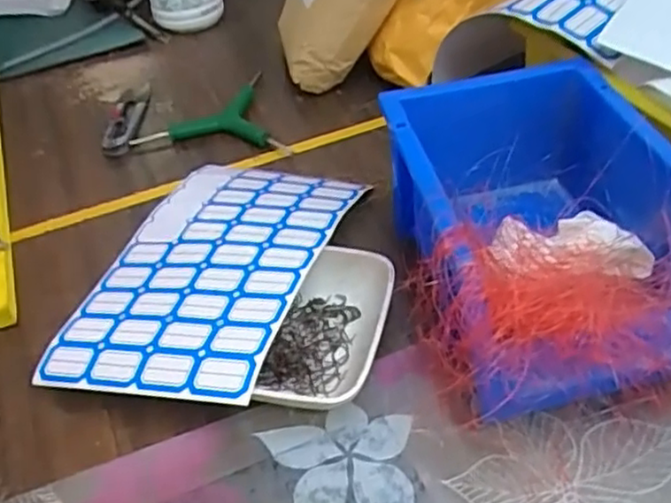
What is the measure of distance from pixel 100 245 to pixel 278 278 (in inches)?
6.02

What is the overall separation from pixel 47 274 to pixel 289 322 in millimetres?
163

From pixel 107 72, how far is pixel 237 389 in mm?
411

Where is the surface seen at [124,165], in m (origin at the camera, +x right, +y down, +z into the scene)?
(-0.153, -0.062, 0.502)

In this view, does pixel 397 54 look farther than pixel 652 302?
Yes

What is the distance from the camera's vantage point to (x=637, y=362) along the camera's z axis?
271mm

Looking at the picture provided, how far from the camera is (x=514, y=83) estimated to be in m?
0.382

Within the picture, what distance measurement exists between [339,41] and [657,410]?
336 millimetres

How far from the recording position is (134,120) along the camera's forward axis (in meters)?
0.538

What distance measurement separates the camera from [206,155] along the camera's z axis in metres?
0.497

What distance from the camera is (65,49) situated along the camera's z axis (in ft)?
2.128

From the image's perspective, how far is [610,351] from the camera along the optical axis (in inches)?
10.25

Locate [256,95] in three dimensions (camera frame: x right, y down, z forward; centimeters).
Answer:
(-6.2, -12.3, 54.2)

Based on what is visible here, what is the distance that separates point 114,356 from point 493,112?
9.59 inches

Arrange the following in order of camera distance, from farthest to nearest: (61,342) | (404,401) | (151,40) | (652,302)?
(151,40)
(61,342)
(404,401)
(652,302)

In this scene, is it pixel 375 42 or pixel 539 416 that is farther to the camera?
pixel 375 42

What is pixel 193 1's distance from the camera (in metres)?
0.638

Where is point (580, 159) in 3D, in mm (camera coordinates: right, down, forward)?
(130, -49, 361)

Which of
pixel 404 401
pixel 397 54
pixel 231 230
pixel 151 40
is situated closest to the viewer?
pixel 404 401

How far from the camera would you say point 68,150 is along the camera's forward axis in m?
0.508

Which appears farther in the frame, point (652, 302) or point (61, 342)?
point (61, 342)

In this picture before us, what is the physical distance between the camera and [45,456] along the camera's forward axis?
0.320 meters

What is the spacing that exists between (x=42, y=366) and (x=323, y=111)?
0.297 metres
